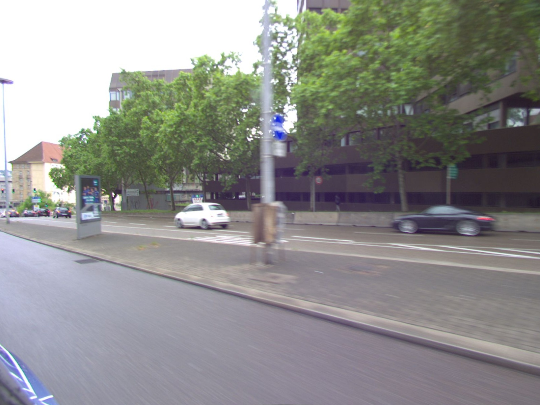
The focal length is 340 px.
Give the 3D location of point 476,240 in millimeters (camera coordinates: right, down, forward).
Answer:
(7618, 1357, 12057)

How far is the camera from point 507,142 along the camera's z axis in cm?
2170

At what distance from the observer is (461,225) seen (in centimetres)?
1340

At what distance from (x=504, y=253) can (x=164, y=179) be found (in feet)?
139

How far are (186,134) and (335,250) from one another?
2332 centimetres

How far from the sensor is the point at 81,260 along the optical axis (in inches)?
392

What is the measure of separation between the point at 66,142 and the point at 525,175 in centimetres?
6930

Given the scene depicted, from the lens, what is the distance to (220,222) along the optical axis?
1793 centimetres

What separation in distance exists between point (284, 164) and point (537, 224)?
25.5 meters

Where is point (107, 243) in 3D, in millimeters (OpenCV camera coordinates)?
(-5976, 1485, 12751)

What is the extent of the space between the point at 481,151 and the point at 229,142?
69.5ft

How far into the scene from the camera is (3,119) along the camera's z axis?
2908cm

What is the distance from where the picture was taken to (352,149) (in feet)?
100

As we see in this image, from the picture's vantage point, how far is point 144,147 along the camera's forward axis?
3913 centimetres

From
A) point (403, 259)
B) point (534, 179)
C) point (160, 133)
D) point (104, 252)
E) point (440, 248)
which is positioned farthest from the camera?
point (160, 133)

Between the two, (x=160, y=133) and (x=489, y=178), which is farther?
(x=160, y=133)

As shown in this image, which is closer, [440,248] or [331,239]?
[440,248]

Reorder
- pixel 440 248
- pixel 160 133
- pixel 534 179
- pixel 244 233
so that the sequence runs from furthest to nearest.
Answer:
pixel 160 133 > pixel 534 179 > pixel 244 233 > pixel 440 248

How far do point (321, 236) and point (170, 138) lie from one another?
18644 millimetres

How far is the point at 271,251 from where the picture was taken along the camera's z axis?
8749 mm

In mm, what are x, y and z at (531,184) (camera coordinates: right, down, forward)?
(16711, -1128, 20755)

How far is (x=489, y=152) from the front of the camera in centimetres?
2244

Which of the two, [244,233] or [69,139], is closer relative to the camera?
[244,233]
